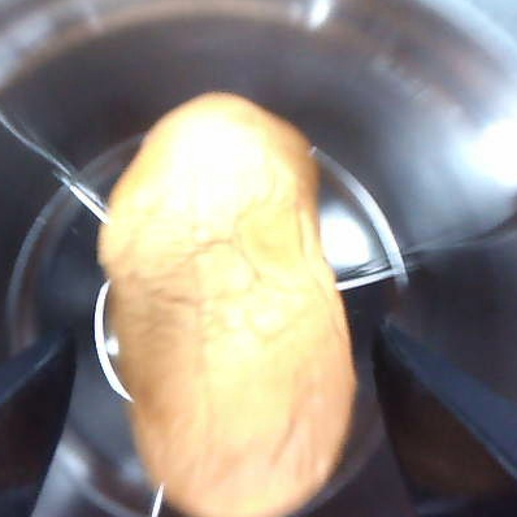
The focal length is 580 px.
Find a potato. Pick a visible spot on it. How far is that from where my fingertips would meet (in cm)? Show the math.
Where the fingertips would meet: at (228, 343), depth ≈ 12.3 cm
Potato: at (233, 366), depth ≈ 10.8 cm
Ahead = object depth - fingertip depth = 10.8 - 12.3 = -1.5 cm
Right of the fingertips ≈ 0.1 cm
Down from the fingertips ≈ 0.1 cm
Total distance = √(ahead² + right² + down²) = √((-1.5)² + 0.1² + 0.1²) = 1.5 cm
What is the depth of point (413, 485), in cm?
10.4
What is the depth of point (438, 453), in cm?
9.3
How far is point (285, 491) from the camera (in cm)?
11.5
